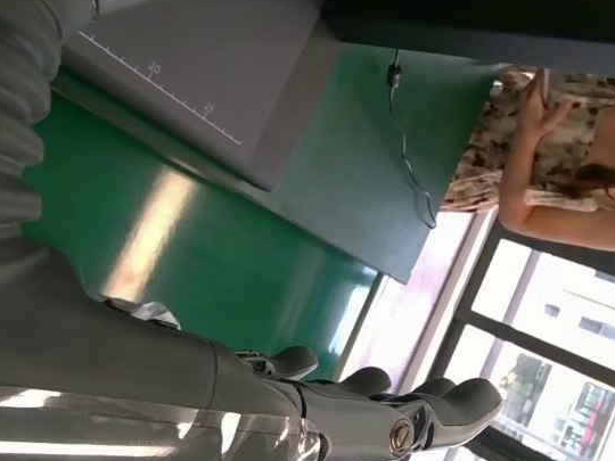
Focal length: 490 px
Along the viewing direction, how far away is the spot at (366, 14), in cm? 34.1 cm
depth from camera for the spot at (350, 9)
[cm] 35.1 cm
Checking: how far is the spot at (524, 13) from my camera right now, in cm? 27.4 cm
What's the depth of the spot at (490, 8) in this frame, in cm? 28.8 cm
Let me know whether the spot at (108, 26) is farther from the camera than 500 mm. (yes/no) no
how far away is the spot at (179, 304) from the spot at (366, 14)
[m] 0.277 m
